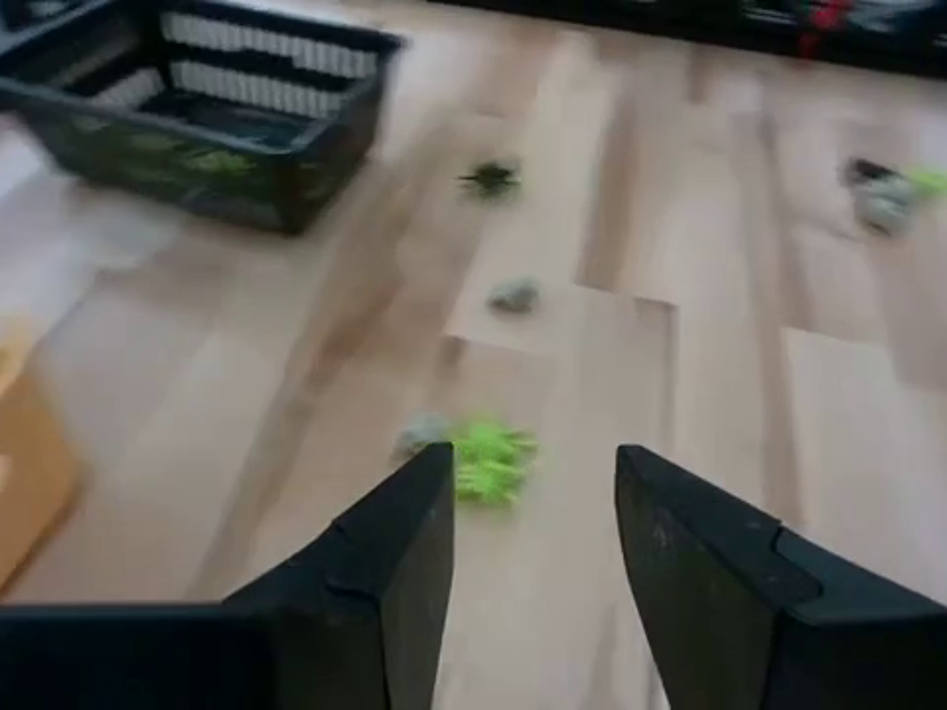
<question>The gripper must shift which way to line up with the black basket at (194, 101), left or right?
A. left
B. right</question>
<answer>A. left</answer>
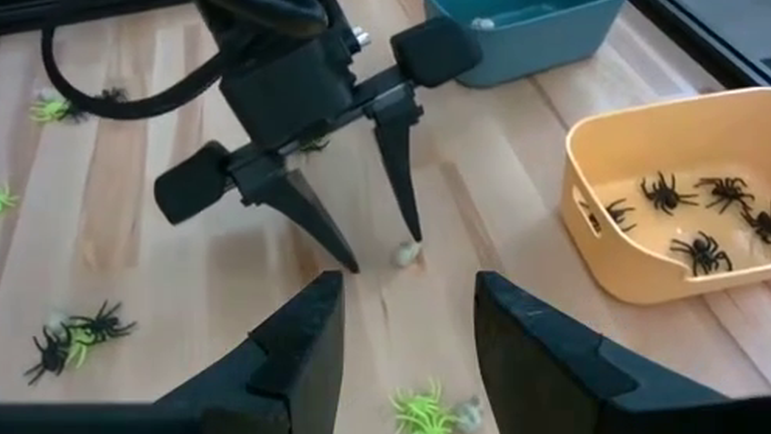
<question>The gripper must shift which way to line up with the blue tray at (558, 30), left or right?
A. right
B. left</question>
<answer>A. right</answer>
